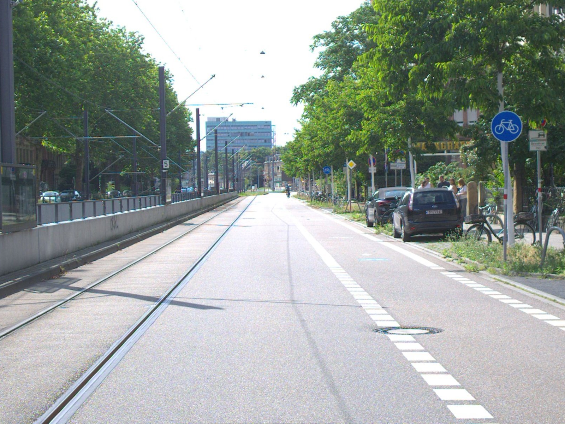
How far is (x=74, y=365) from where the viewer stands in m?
10.5

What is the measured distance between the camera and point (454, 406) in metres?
8.67

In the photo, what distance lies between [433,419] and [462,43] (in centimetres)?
1681

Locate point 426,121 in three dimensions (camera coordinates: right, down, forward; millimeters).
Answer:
(4857, -3026, 40819)

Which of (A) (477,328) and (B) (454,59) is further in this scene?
(B) (454,59)

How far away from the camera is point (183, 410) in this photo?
27.7ft

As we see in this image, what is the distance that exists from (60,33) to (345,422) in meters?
71.6

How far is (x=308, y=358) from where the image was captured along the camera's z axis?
11.0 m

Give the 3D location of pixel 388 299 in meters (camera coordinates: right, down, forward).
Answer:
(1.50, 1.23, 17.16)

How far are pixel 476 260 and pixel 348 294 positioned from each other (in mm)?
7829

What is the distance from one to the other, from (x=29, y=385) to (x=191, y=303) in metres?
6.86

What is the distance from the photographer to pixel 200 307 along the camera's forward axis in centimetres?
1576

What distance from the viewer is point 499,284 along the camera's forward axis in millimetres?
19607

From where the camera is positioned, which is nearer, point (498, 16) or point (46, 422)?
point (46, 422)

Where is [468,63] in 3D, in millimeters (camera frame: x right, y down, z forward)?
(3607, -2866, 23533)

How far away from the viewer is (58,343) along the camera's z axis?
1203 centimetres

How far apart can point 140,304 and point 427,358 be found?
6175mm

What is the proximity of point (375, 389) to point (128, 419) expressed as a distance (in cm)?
220

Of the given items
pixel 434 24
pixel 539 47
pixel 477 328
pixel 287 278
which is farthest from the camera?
pixel 539 47

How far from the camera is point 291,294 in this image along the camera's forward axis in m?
17.9

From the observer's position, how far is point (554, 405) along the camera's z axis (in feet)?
28.5

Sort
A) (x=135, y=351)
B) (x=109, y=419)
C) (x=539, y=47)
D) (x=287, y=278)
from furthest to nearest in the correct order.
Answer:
(x=539, y=47) > (x=287, y=278) > (x=135, y=351) > (x=109, y=419)

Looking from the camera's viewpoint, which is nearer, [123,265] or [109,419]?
[109,419]
